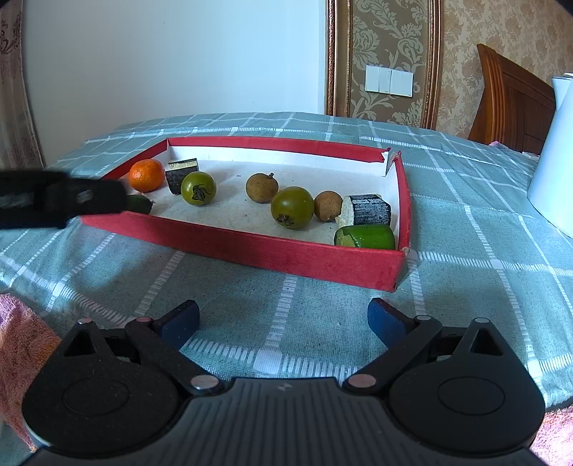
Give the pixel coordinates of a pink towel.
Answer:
[21,352]

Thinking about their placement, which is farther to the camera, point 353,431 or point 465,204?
point 465,204

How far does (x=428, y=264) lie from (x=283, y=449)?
0.188m

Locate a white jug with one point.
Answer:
[555, 158]

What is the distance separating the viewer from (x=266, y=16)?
0.641 meters

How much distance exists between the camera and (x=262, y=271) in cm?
18.4

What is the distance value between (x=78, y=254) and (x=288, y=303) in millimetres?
200

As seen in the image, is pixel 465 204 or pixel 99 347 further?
pixel 465 204

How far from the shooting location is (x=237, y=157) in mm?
337

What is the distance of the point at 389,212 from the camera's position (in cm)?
18.6

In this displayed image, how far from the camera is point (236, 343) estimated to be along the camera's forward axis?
0.139 metres

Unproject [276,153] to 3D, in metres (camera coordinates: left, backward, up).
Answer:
(0.010, -0.322, 0.106)

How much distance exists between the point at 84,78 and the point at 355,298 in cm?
115.3

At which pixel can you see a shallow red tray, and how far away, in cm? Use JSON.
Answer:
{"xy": [250, 247], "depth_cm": 17.0}

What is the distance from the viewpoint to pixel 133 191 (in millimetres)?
287

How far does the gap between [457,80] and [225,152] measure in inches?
38.21

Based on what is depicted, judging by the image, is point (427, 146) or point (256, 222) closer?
point (256, 222)

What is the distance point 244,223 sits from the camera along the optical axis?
0.229 m

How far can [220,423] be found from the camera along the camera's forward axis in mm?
42

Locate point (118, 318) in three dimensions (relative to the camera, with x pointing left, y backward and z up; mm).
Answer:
(110, -147, -52)
